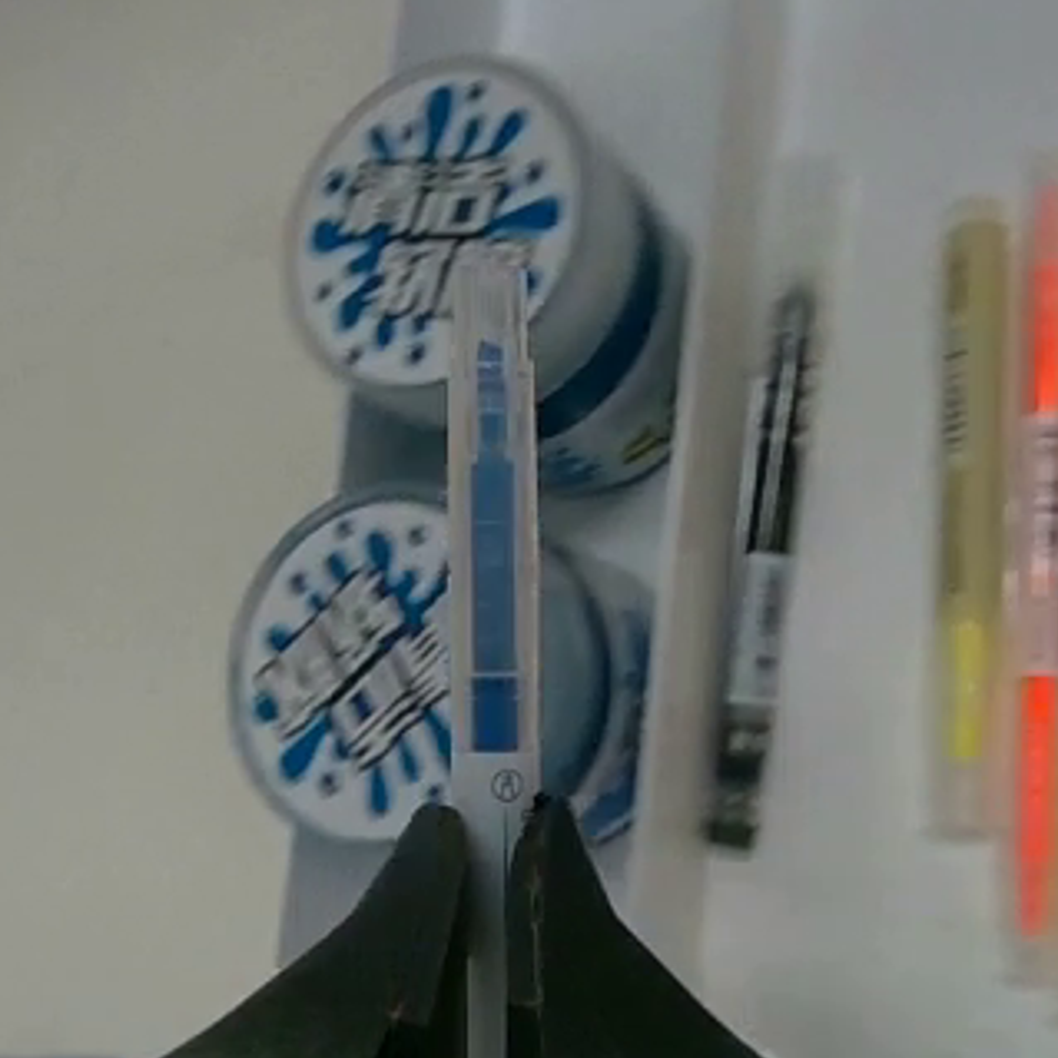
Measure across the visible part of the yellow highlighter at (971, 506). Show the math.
True size ≈ 12.2 cm
Endpoints: (965, 834), (977, 204)
Size in pixels = √((977 - 965)² + (834 - 204)²) = 630 px
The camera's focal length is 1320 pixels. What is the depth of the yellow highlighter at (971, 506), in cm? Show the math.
Distance = focal length × true size / size in pixels = 1320 × 12.2 / 630 = 25.6 cm
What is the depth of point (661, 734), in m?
0.238
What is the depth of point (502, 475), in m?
0.140
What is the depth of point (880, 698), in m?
0.252
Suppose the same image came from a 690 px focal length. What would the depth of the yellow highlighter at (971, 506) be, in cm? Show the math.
Distance = focal length × true size / size in pixels = 690 × 12.2 / 630 = 13.4 cm
